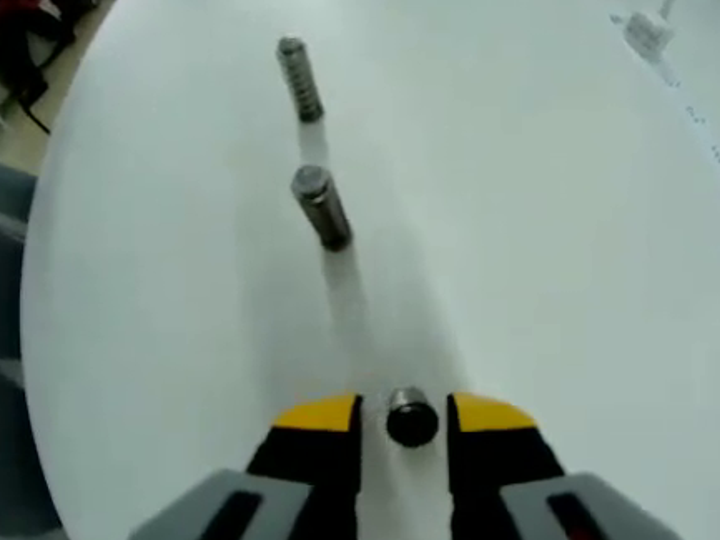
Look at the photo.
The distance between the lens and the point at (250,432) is 15.0 centimeters.
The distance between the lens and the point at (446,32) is 20.7 centimeters.
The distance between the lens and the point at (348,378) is 15.3 centimeters.
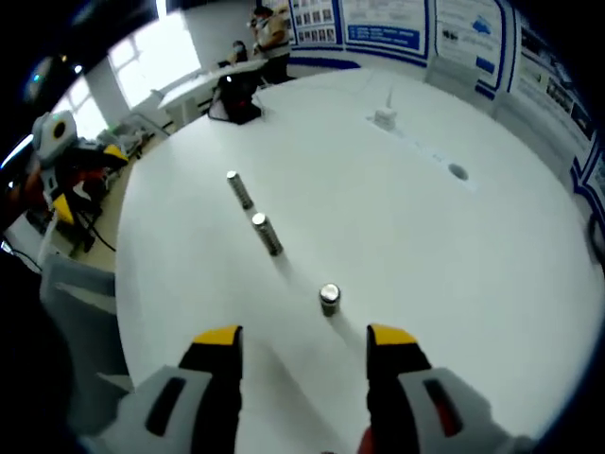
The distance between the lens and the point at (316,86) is 52.5 centimeters.
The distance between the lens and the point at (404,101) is 41.3 centimeters.
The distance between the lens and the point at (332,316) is 17.0 centimeters.
